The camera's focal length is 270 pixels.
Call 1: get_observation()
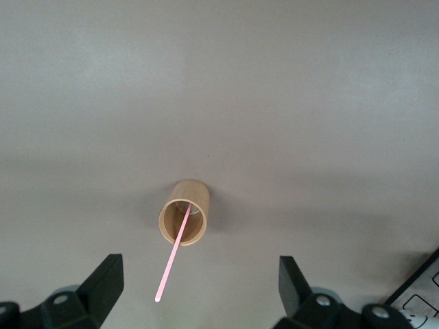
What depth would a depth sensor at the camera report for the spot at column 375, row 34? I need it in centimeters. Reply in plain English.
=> From the viewpoint of this photo, the spot at column 375, row 34 is 48.2 cm away.
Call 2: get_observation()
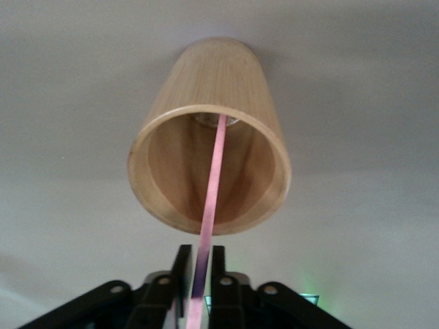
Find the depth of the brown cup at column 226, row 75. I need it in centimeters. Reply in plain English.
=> The brown cup at column 226, row 75 appears at a camera distance of 14.0 cm.
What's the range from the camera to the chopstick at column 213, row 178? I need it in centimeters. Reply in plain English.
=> In camera coordinates, the chopstick at column 213, row 178 has a depth of 14.7 cm.
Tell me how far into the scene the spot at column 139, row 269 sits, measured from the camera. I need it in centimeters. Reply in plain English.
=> The scene depth at the spot at column 139, row 269 is 42.4 cm.
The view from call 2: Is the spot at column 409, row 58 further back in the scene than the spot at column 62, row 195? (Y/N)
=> N
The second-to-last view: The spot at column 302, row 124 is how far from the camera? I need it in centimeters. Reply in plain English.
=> The range from the camera to the spot at column 302, row 124 is 52.0 cm.
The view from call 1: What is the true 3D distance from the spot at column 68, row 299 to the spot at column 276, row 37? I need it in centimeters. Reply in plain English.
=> As the crow flies, the spot at column 68, row 299 to the spot at column 276, row 37 is 50.7 cm.
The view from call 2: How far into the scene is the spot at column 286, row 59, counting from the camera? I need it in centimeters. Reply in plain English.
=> The camera's distance to the spot at column 286, row 59 comes out to 21.6 cm.
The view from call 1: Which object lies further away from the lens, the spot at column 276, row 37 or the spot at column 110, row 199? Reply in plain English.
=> Out of the spot at column 276, row 37 and the spot at column 110, row 199, the one further from the camera is the spot at column 110, row 199.
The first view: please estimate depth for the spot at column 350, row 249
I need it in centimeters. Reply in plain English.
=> The camera's distance to the spot at column 350, row 249 comes out to 57.6 cm.
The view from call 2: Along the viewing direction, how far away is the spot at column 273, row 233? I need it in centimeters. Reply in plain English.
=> The spot at column 273, row 233 sits 35.5 cm from the camera.
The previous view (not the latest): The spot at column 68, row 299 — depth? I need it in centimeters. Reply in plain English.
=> The spot at column 68, row 299 appears at a camera distance of 10.6 cm.
